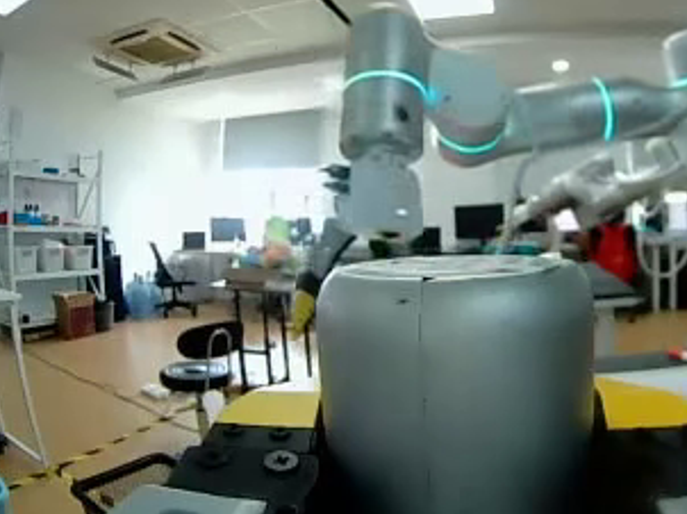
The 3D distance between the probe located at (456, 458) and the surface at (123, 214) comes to 5.8 meters.
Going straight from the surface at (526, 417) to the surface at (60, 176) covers 5.1 meters.
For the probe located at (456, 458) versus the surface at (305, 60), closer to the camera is the probe located at (456, 458).
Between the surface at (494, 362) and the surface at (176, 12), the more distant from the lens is the surface at (176, 12).
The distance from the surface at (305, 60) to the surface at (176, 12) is 1.4 meters.
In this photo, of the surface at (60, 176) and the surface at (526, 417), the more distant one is the surface at (60, 176).
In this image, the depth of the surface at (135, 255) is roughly 5.4 meters.
